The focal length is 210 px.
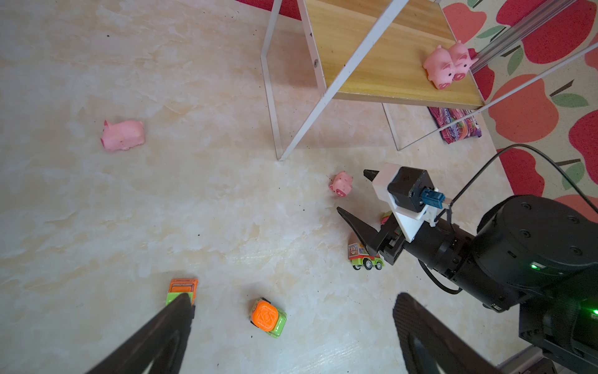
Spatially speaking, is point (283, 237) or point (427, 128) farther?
point (427, 128)

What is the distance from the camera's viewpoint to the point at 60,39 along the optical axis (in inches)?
11.29

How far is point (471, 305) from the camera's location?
0.410 metres

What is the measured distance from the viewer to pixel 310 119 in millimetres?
252

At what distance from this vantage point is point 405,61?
0.281m

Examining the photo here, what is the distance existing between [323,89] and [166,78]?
261 mm

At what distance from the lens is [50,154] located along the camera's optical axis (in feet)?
0.809

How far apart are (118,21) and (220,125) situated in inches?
8.43

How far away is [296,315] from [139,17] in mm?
495

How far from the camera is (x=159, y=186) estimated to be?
0.278m

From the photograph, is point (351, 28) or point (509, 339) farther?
point (509, 339)

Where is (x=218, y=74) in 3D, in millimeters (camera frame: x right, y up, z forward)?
(-131, 174, 360)

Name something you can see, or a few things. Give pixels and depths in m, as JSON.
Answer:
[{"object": "fallen pig", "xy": [123, 134], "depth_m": 0.257}]

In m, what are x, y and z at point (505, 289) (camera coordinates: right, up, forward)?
(0.209, -0.099, 0.207)

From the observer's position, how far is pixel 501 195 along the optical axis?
1.847ft

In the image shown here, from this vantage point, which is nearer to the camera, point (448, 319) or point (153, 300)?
point (153, 300)

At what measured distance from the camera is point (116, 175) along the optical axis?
0.264 meters

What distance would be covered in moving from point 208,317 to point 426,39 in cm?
47.7
